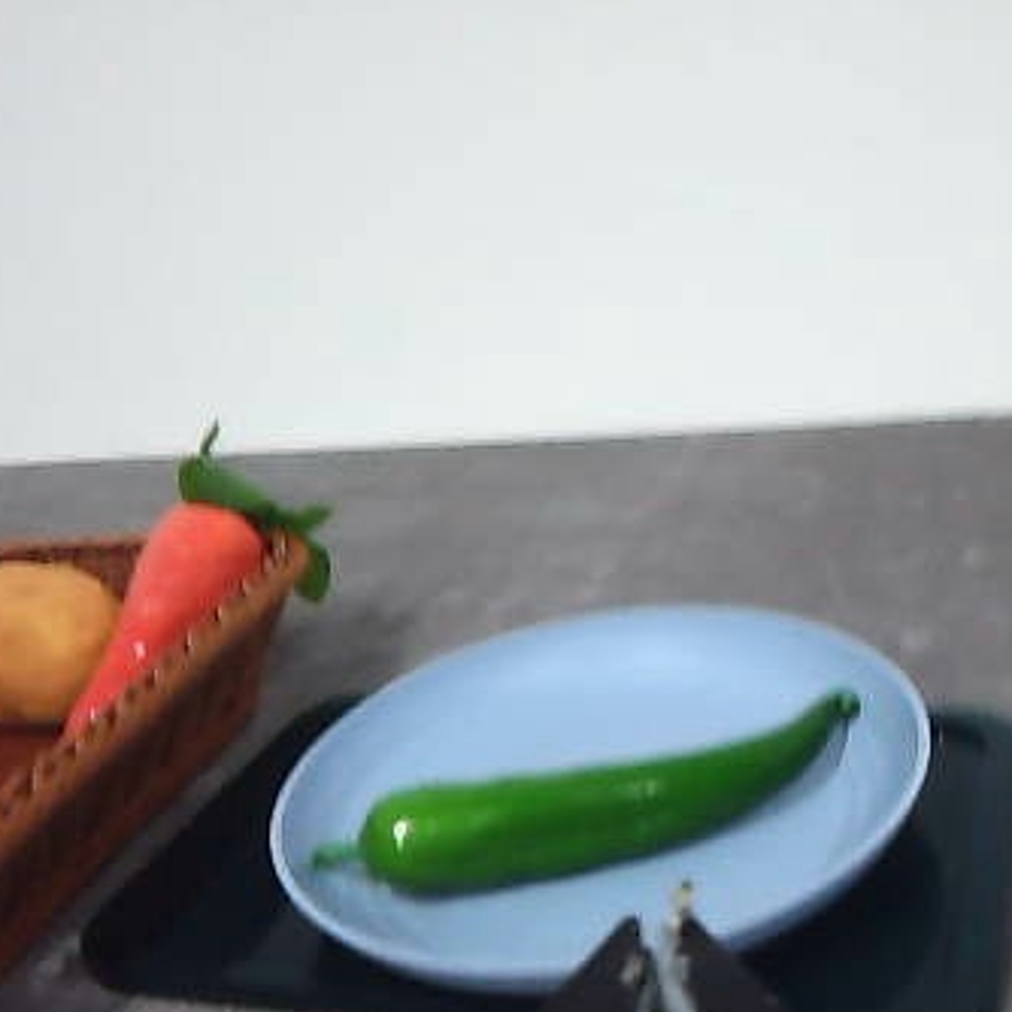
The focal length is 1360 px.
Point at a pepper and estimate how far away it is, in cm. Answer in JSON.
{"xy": [589, 807], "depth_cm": 39.1}
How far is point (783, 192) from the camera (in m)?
0.70
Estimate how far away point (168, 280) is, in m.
0.82
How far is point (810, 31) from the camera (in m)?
0.66
